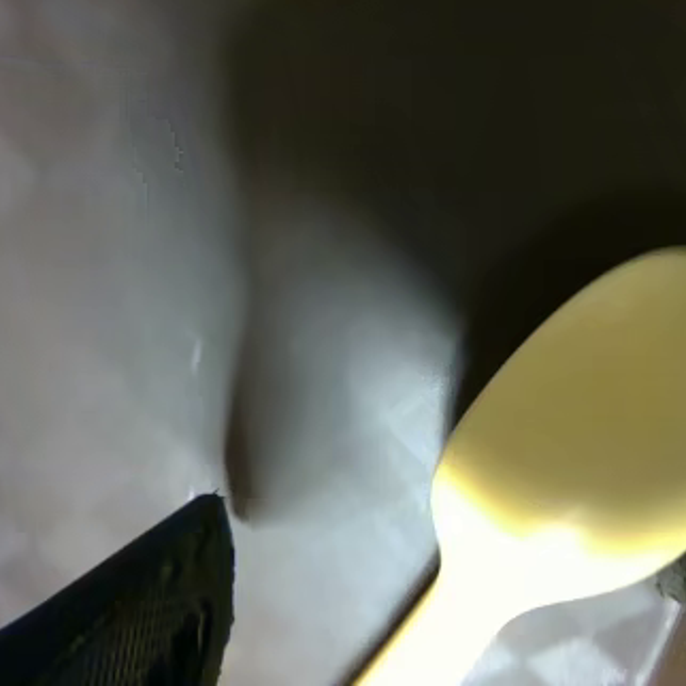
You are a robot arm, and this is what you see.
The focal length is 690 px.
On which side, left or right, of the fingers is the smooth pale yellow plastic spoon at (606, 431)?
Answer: right
